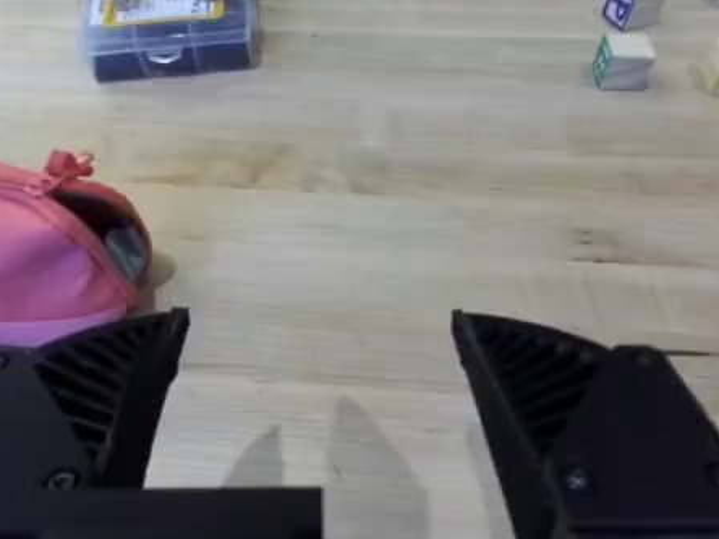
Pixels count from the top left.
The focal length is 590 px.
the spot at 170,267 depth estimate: 35.9 centimeters
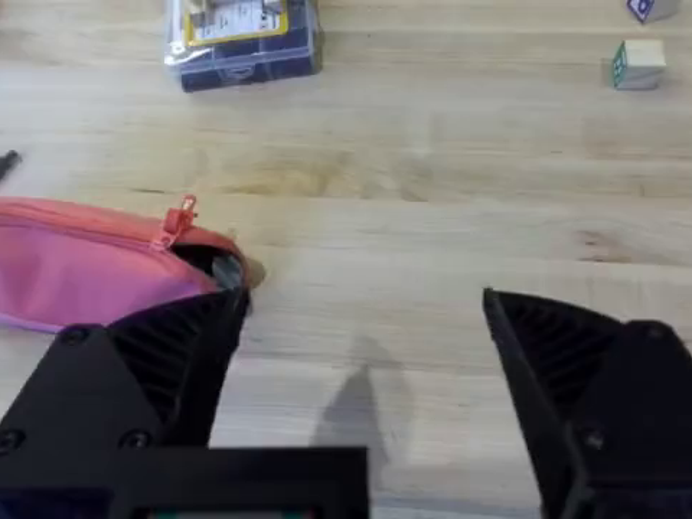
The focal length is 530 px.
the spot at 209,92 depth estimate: 49.7 centimeters
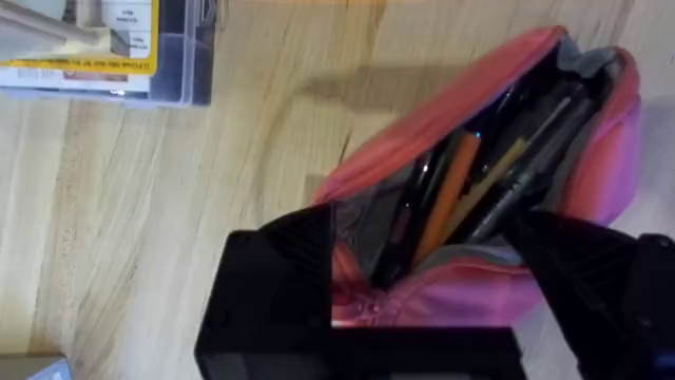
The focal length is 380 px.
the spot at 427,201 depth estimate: 20.9 centimeters
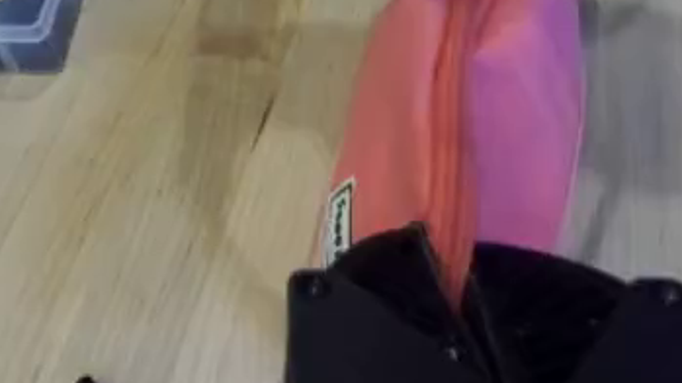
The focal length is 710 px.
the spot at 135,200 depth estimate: 31.0 centimeters
